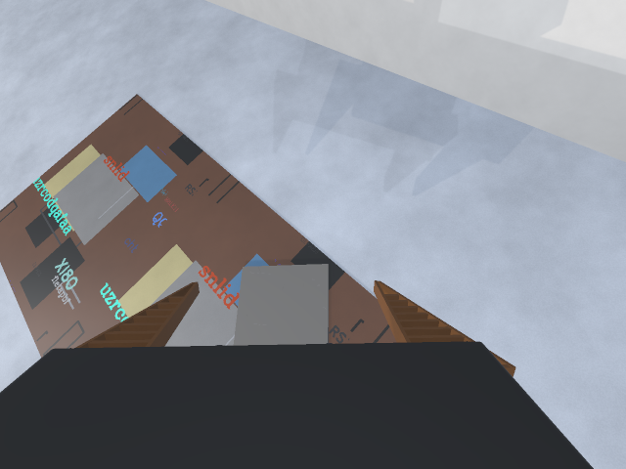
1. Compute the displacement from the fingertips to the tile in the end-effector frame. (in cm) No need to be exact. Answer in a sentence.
Using the gripper's own axes, the move from the fingertips to the tile is 1 cm left, 4 cm down and 4 cm forward.
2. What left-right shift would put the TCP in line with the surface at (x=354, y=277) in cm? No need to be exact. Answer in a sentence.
Laterally, the surface at (x=354, y=277) lies away from the gripper tips by 5 cm right.
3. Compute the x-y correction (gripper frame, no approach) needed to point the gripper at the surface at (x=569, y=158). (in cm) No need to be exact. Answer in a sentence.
The gripper is lined up with the surface at (x=569, y=158) once it moves 21 cm right and 7 cm up.
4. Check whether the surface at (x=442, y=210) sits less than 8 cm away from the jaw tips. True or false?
False
